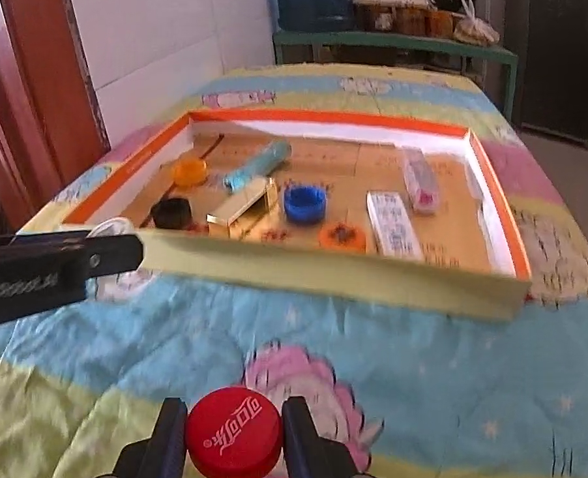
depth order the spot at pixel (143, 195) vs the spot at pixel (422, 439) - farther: The spot at pixel (143, 195)
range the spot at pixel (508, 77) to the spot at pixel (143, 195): 128.7 cm
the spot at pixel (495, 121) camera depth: 49.7 cm
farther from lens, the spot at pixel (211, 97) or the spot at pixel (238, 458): The spot at pixel (211, 97)
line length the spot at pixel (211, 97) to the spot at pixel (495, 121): 42.3 cm
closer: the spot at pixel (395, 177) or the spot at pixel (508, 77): The spot at pixel (395, 177)
